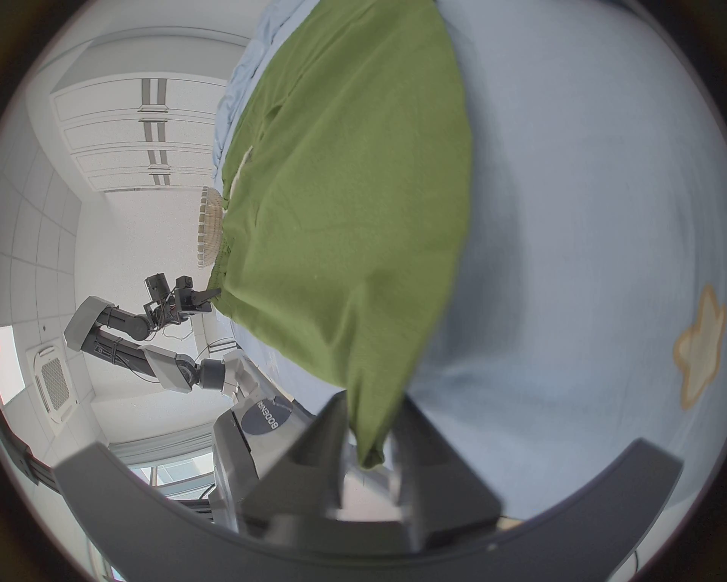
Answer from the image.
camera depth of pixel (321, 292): 4.7 inches.
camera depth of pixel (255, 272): 7.7 inches.
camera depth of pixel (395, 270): 3.2 inches.
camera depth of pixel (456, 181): 2.4 inches.
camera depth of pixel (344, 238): 4.2 inches.
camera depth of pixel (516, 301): 2.1 inches.
